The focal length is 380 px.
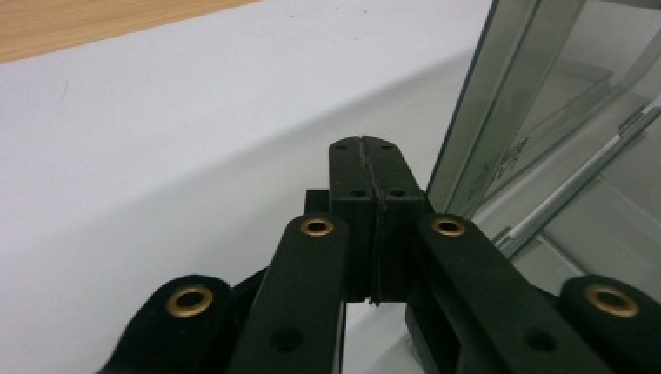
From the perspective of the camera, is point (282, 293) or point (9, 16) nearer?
point (282, 293)

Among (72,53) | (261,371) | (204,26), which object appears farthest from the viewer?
(204,26)

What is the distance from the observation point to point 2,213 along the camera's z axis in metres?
0.148

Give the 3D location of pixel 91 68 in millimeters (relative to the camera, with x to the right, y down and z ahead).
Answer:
(-128, -63, 202)

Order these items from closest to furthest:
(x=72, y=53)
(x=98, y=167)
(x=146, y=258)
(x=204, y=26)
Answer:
(x=146, y=258) < (x=98, y=167) < (x=72, y=53) < (x=204, y=26)

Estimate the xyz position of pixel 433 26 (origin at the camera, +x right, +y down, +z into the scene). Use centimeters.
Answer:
(7.9, -12.3, 28.8)

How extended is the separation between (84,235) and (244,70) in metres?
0.123

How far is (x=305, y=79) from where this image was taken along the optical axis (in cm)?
22.6

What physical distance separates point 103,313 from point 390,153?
0.372 feet

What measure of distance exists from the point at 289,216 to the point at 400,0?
225 millimetres

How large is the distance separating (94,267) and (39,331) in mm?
26

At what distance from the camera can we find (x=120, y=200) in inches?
6.27

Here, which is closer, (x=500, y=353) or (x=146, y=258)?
(x=500, y=353)

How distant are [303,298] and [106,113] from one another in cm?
17.3

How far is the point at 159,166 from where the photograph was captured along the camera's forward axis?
0.566 ft

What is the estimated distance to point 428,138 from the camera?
0.213 metres

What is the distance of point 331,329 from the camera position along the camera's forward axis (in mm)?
54

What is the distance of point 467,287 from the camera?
61mm

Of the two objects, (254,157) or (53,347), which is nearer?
(53,347)

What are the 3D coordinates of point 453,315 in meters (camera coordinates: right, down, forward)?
(0.020, 0.021, 0.062)

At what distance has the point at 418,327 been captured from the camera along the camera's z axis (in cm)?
7.9

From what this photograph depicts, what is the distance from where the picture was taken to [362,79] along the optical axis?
235 mm
